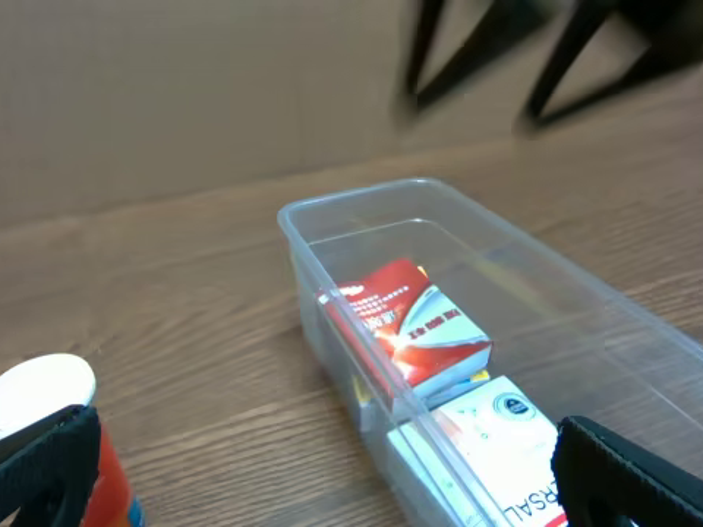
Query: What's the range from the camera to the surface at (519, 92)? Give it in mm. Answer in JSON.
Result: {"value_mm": 723}
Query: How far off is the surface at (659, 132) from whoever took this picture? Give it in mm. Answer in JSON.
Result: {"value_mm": 755}
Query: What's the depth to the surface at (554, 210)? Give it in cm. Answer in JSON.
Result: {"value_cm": 53.9}
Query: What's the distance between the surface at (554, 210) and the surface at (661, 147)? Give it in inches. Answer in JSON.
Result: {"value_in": 11.5}
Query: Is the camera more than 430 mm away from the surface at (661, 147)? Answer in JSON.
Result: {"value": true}
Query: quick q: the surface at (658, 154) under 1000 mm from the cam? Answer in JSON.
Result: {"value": true}
